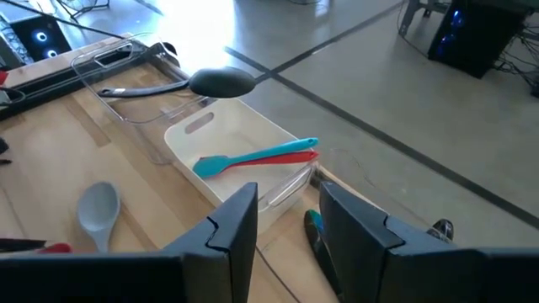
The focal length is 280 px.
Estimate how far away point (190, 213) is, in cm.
40.3
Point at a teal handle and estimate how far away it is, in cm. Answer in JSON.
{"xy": [292, 146], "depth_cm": 38.1}
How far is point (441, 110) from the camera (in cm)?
189.9
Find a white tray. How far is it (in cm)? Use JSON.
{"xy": [225, 130], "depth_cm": 48.4}
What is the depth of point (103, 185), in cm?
40.6
